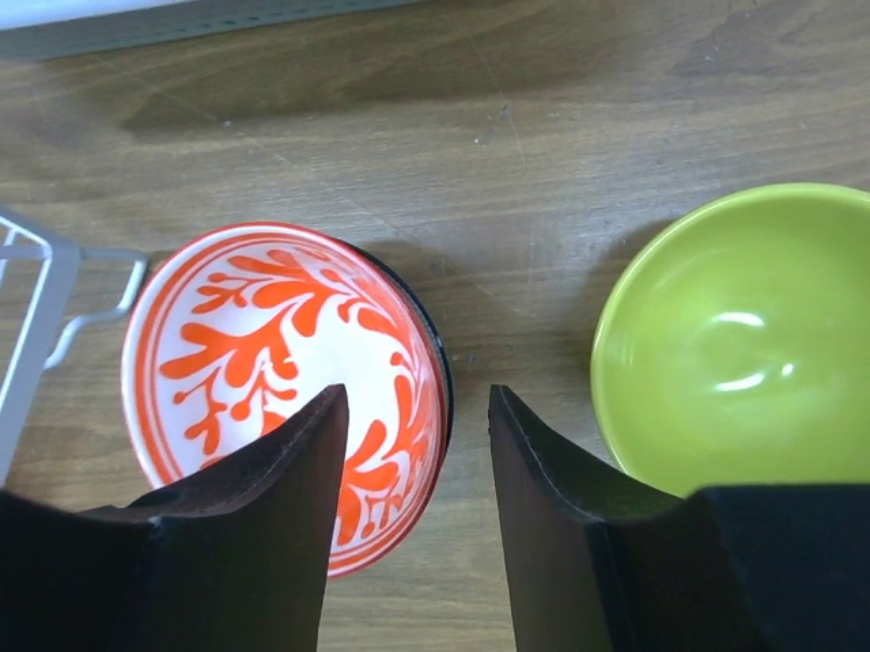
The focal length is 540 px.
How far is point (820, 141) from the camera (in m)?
0.20
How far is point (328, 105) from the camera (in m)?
0.23
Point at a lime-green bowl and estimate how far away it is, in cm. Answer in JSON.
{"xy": [732, 347], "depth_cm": 19.1}
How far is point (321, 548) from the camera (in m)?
0.12
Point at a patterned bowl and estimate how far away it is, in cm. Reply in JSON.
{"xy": [261, 315], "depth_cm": 20.3}
